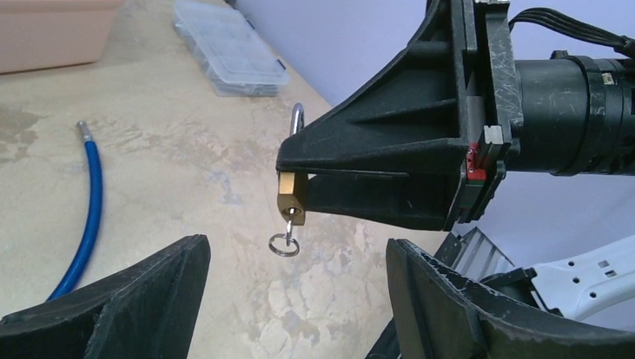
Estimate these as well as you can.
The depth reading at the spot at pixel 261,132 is 58.9 cm.
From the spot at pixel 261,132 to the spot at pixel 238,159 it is 8.5 cm.
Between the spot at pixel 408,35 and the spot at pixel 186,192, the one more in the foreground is the spot at pixel 186,192.
